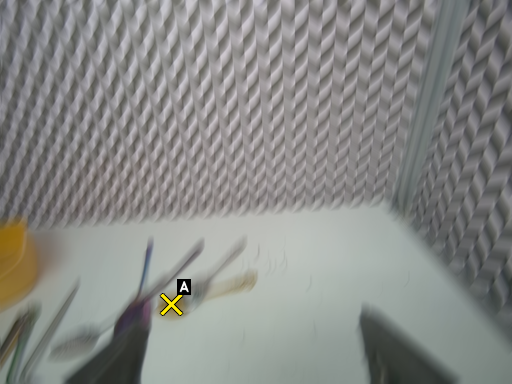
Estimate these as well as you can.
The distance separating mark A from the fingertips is two hundred ninety-nine millimetres.
